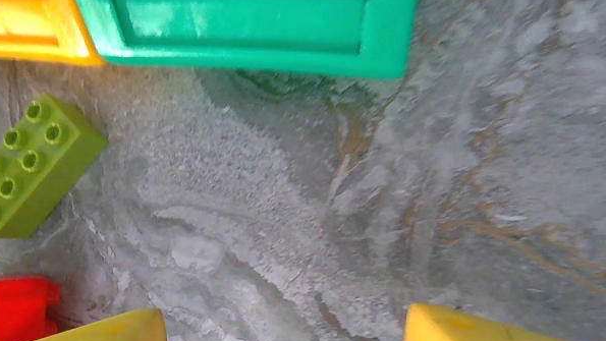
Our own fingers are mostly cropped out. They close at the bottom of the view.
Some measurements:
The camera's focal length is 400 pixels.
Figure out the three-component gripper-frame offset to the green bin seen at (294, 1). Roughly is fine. right by 4 mm, up by 68 mm, forward by 70 mm
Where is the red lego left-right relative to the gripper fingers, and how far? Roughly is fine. left by 106 mm
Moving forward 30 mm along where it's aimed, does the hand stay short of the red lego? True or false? true
